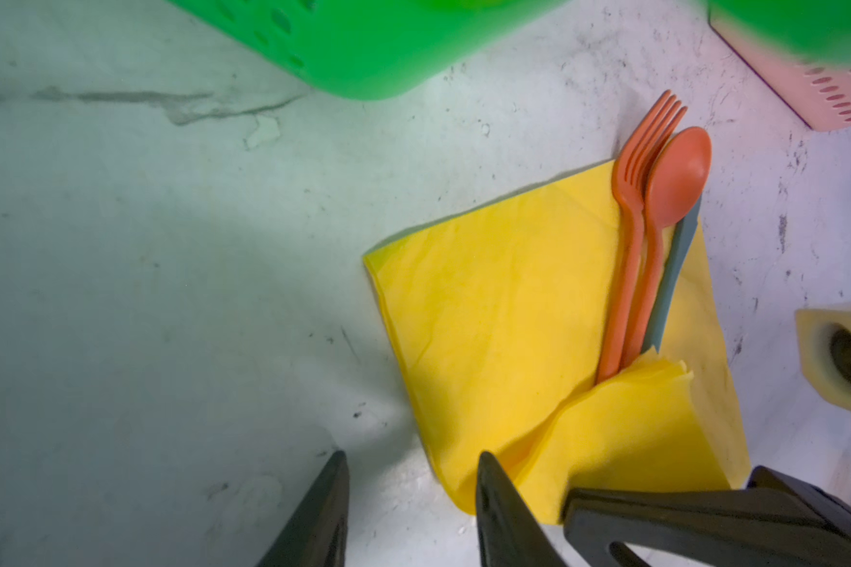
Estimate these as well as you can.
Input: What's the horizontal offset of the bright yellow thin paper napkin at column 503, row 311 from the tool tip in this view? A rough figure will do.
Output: Probably 3 cm to the right.
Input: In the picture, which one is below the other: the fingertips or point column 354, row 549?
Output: Point column 354, row 549 appears below the fingertips in the picture.
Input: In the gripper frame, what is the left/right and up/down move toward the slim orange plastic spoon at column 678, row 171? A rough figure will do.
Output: Move the gripper 13 cm to the right and 6 cm up.
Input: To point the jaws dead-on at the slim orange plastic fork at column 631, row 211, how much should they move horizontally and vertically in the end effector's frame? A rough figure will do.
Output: Aligning the claw with the slim orange plastic fork at column 631, row 211 in the tool frame takes 10 cm to the right and 5 cm up.
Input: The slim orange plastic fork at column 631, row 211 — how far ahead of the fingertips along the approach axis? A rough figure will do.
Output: 9 cm.
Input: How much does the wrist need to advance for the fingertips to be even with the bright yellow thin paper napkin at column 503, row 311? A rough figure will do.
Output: Looks like 4 cm.
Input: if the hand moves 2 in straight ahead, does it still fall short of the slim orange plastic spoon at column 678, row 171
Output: yes
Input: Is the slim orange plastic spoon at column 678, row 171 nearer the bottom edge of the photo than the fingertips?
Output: No.
